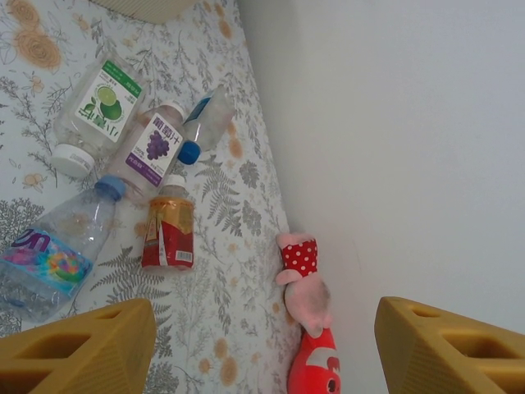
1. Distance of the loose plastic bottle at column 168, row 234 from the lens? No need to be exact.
It's about 399 mm away.
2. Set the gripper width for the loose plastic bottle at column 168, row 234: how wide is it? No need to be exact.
Looks like 56 mm.
